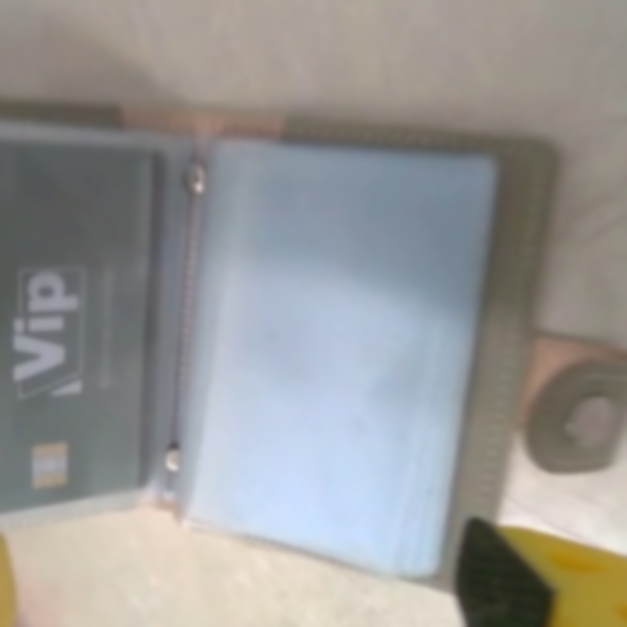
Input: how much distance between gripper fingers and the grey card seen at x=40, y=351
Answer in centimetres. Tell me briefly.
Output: The grey card seen at x=40, y=351 lies roughly 8.4 cm from the fingertips.
